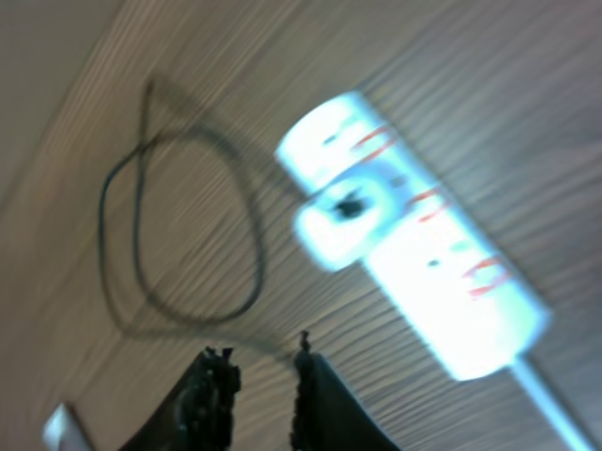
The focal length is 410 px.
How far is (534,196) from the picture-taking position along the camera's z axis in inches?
10.25

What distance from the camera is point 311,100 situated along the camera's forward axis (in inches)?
12.66

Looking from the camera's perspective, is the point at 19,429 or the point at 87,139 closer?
the point at 87,139

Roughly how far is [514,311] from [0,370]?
678mm

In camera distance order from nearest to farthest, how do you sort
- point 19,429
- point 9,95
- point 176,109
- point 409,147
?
point 409,147 → point 176,109 → point 9,95 → point 19,429

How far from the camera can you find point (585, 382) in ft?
0.840

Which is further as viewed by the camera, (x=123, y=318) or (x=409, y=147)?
(x=123, y=318)

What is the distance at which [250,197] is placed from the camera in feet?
1.158

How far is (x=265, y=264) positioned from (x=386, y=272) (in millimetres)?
114

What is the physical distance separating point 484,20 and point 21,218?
0.566 meters

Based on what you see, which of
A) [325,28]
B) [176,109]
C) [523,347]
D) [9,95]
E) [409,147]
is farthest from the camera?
[9,95]

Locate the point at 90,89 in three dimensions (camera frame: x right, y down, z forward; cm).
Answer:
(-23.6, -15.3, 43.7)

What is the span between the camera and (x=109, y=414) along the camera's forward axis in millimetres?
460

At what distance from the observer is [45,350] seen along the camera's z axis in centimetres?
51.3

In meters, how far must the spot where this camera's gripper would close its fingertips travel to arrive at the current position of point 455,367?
0.207

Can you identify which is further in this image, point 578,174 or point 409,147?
point 409,147

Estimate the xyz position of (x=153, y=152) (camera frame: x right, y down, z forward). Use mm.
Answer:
(-149, -74, 400)

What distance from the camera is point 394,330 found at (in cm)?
30.5

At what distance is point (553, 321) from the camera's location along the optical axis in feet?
0.855

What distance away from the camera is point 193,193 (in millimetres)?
381

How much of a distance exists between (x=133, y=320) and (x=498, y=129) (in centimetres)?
38.5

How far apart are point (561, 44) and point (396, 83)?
0.096m

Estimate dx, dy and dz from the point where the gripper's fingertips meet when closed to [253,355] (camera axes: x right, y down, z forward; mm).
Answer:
(-35, 82, 267)

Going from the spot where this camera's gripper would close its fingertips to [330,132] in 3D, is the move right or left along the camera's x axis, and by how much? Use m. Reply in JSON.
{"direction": "right", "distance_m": 0.028}

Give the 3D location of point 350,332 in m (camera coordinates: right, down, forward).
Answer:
(0.038, 0.083, 0.320)

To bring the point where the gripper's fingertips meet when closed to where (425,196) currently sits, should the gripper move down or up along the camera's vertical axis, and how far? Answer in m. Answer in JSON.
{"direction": "up", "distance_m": 0.053}

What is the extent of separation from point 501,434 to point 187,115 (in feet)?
1.165
